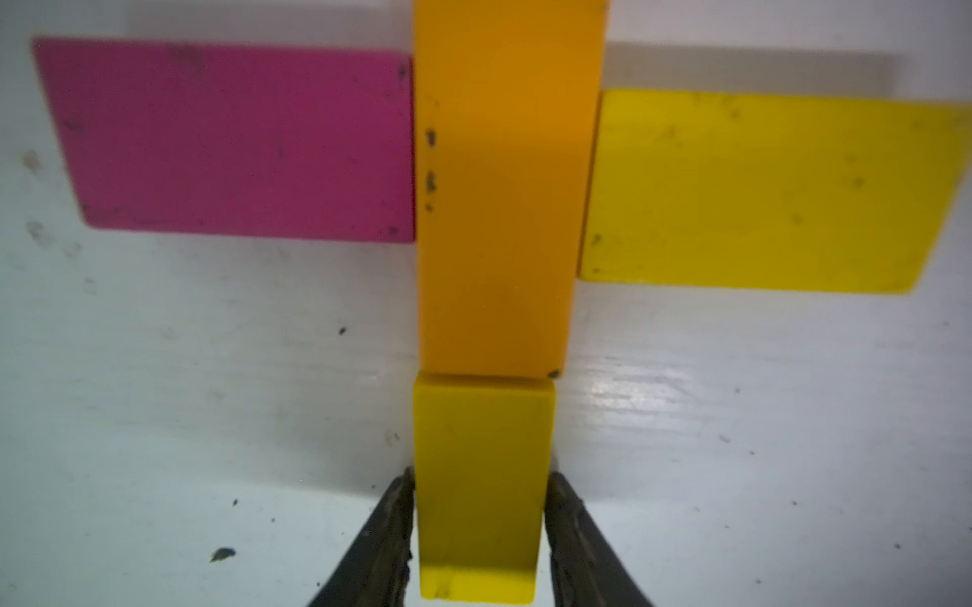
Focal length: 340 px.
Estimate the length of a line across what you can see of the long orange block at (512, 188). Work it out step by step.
Actual span ≈ 2.9 cm
Endpoints: (417, 187), (586, 189)
Span in the image = sqrt((586 - 417)^2 + (189 - 187)^2) = 169 px
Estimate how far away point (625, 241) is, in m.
0.060
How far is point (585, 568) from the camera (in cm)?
6.3
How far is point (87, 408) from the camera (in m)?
0.091
